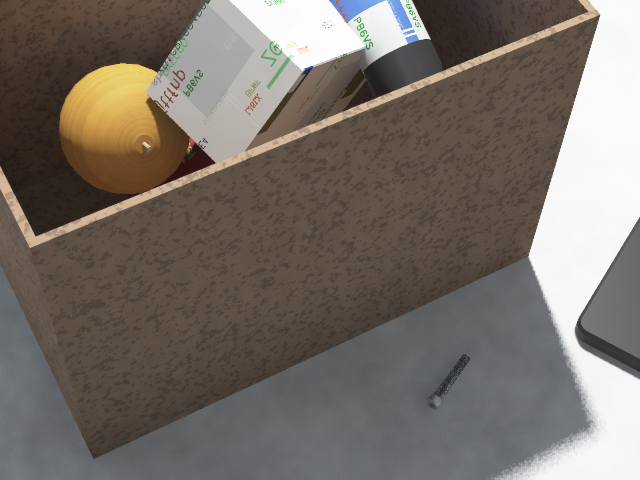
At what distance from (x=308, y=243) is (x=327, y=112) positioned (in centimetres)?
11.8

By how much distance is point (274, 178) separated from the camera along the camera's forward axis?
59.4 centimetres

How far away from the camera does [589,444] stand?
0.737 m

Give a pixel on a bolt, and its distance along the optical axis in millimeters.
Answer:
[447,383], 748 millimeters

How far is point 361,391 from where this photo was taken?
752 millimetres

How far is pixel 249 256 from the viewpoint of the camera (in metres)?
0.637

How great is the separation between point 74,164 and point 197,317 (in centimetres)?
12.1

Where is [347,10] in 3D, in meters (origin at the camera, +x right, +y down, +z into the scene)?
(0.015, -0.128, 0.702)

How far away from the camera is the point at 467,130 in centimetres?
64.9

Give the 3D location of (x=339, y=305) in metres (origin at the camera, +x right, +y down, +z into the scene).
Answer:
(0.011, 0.038, 0.729)

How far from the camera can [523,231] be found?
0.776 m

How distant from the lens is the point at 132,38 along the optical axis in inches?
30.18

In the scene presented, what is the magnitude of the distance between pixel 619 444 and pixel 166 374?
26.7 centimetres

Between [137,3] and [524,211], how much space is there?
0.856ft

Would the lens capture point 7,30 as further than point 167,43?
No

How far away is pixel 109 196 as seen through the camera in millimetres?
823

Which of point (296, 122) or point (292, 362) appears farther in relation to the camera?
point (292, 362)

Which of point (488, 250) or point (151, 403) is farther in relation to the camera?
point (488, 250)
